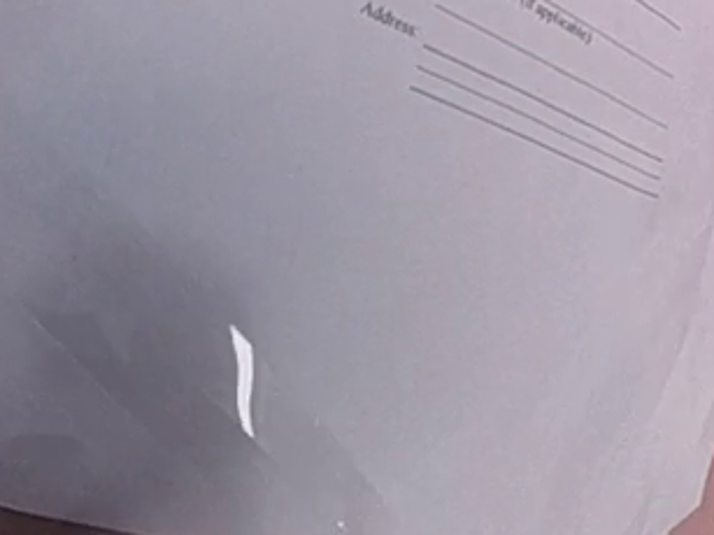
(1) Is the separation between the spot at pixel (x=361, y=217) and the camera under 0.3 meters? Answer yes or no.
Solution: Yes.
(2) From where this photo was taken, how far away is the spot at pixel (x=487, y=52)? Measure in metres.
Solution: Roughly 0.17 meters from the viewpoint.
(3) camera to the spot at pixel (x=217, y=10) distance pls
Measure in metres.
Solution: About 0.15 meters from the camera.
(4) In this image, which is closer: the spot at pixel (x=324, y=333) or the spot at pixel (x=63, y=38)?
Solution: The spot at pixel (x=63, y=38) sits closer.
(5) I need to know: is the spot at pixel (x=154, y=454) over 0.3 meters from the camera? Answer yes or no.
Solution: No.
